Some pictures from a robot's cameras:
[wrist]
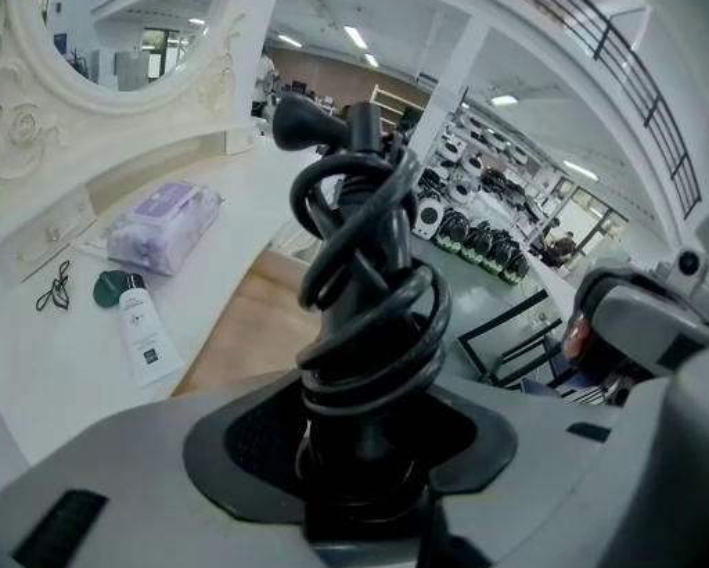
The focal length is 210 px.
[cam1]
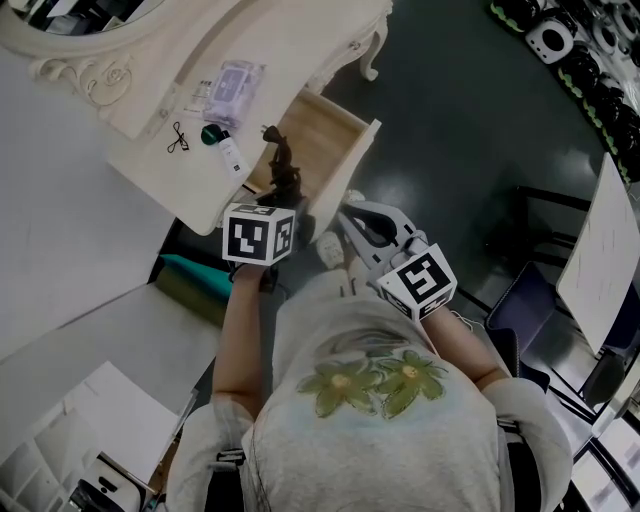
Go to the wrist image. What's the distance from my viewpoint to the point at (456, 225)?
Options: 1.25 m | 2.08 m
2.08 m
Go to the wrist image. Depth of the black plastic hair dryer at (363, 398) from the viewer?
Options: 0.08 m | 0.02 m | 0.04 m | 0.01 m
0.08 m
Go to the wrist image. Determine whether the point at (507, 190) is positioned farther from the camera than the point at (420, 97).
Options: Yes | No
No
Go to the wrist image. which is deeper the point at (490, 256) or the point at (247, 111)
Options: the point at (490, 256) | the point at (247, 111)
the point at (490, 256)
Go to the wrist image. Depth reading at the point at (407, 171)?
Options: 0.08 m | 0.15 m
0.08 m
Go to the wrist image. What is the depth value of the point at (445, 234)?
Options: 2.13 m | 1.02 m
2.13 m
